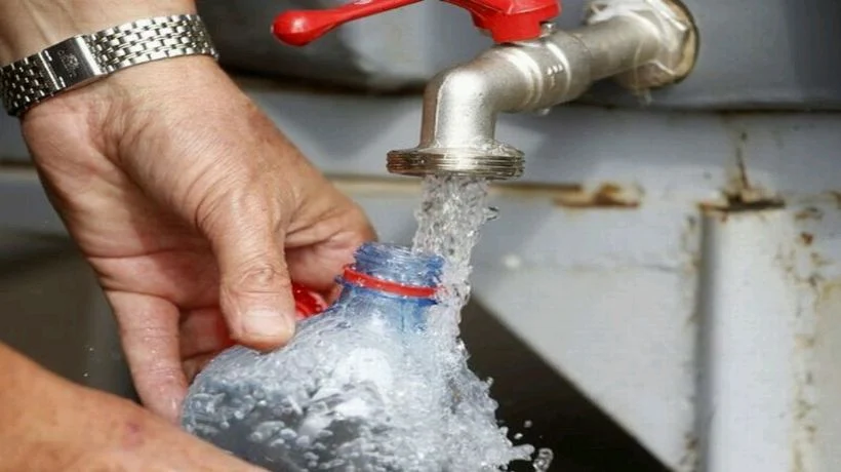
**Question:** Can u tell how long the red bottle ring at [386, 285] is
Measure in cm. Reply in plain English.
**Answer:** Maybe 3.5 cm.

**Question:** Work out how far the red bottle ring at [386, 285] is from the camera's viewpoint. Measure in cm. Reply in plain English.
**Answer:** 71.3 cm from the camera.

